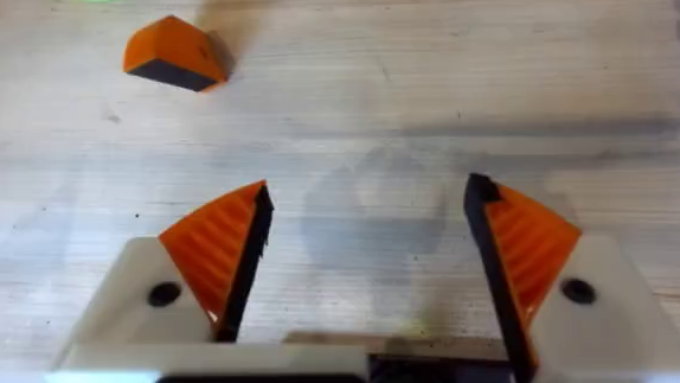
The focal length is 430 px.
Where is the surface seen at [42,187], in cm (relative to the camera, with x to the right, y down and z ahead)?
(-22.9, -0.3, 34.4)

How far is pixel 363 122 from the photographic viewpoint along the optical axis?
0.994 ft

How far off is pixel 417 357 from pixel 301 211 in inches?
5.23

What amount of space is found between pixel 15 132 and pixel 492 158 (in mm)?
356

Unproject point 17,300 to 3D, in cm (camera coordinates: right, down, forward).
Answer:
(-25.5, 8.6, 35.6)

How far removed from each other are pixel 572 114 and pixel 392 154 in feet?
0.403

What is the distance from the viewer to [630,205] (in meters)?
0.282

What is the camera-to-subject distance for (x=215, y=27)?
0.312 meters

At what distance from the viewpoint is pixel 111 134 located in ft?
1.087

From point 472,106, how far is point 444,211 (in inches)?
2.94

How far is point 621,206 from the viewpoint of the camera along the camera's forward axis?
0.283m

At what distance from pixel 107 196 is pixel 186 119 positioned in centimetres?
8.7

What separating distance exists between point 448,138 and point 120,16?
0.253 metres

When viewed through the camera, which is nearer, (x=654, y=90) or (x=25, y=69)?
(x=654, y=90)

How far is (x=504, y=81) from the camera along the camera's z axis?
0.286m

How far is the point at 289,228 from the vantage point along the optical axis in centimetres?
31.8

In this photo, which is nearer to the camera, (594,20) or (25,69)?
(594,20)

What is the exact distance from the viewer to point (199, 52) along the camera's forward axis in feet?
0.936

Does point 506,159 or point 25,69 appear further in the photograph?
point 25,69

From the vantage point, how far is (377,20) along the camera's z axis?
0.968 feet

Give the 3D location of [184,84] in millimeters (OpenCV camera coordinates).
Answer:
(-102, -70, 289)
